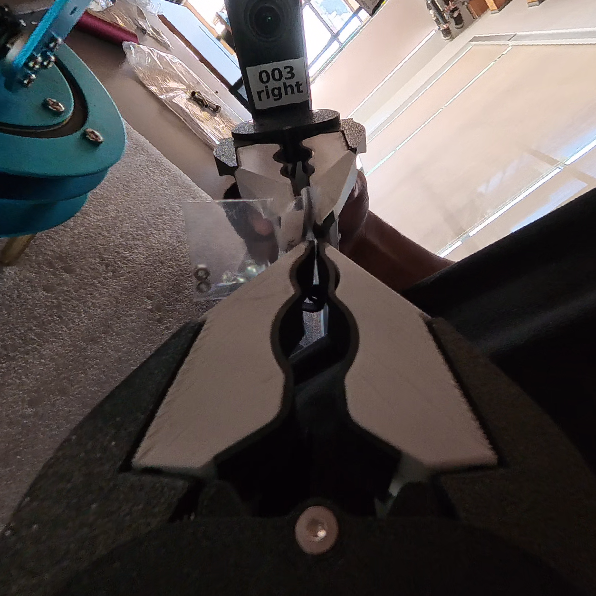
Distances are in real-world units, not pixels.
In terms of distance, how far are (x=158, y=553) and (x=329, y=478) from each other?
189 millimetres

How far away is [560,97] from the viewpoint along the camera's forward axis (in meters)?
2.494

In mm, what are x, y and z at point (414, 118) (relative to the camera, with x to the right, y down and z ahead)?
(1450, -2230, 4563)

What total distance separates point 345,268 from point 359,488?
0.497 feet

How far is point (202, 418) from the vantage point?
2.88 inches

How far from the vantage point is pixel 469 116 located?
3.410 metres

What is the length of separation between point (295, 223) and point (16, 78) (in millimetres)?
93

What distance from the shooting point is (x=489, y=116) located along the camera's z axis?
311.5cm

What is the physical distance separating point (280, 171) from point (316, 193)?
31mm

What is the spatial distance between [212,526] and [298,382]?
0.831 feet

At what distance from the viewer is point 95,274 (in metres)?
0.204

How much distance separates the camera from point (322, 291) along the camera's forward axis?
0.129m

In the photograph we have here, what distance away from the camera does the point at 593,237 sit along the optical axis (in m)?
0.230

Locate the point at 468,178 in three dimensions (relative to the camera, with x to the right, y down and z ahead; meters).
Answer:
(1.300, -0.909, 2.790)

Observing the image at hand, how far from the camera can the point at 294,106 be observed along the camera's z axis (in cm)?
27.0

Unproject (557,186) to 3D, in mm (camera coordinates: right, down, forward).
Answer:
(1458, -632, 2036)

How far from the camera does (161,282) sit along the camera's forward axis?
237mm
